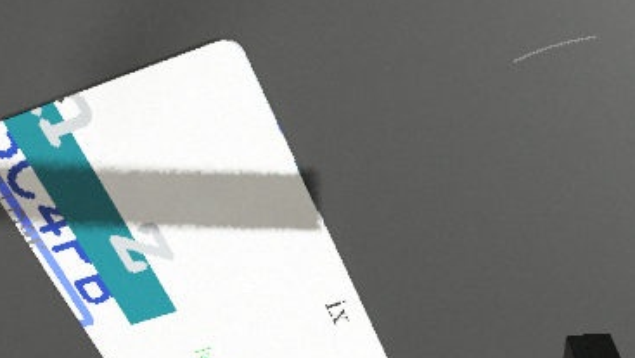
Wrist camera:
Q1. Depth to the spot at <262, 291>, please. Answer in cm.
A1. Approximately 15.8 cm

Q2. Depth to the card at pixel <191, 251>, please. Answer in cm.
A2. Approximately 15.4 cm

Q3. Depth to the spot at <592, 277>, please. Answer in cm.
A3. Approximately 15.4 cm

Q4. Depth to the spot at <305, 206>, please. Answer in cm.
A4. Approximately 14.8 cm

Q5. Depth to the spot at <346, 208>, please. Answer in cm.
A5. Approximately 14.9 cm

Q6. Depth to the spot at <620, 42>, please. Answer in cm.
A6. Approximately 13.0 cm

